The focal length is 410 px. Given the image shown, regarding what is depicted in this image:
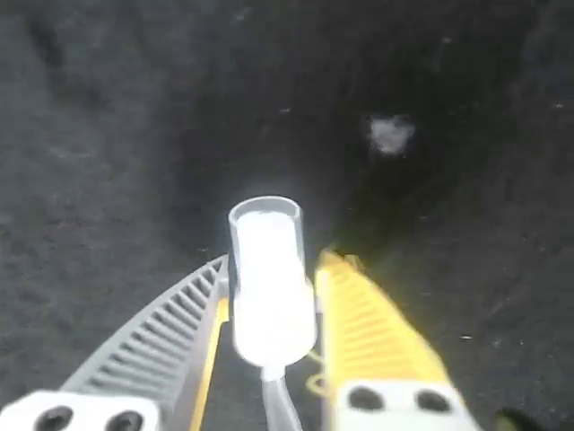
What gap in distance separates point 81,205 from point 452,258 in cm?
10.3

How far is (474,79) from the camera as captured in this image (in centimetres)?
9.4

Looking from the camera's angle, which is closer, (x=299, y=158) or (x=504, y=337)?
(x=299, y=158)

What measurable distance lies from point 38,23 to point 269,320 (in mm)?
84

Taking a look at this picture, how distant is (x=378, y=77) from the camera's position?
0.092 m

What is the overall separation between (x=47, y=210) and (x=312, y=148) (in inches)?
2.64

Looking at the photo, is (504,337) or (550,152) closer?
(550,152)

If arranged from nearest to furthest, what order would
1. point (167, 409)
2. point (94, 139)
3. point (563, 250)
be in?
point (167, 409) → point (94, 139) → point (563, 250)

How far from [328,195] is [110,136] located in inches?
2.14

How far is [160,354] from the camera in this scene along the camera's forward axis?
0.281 ft

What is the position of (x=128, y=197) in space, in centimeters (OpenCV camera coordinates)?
(-3.7, -0.3, 10.1)

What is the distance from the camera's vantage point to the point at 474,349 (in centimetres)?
14.1

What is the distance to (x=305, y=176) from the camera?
102 mm

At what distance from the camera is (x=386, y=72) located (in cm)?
9.1

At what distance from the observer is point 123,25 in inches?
3.25

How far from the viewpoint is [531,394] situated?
158mm

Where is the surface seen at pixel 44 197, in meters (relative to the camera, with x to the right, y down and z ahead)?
(-0.056, -0.003, 0.100)

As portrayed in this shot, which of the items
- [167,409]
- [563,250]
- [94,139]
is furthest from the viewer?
[563,250]

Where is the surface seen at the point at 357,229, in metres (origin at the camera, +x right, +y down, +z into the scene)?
(0.022, 0.005, 0.112)

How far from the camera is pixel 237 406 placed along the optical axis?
0.476 feet

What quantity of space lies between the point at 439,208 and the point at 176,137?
0.071 metres

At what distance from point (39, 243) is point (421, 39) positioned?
105mm

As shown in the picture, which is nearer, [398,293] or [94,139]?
[94,139]
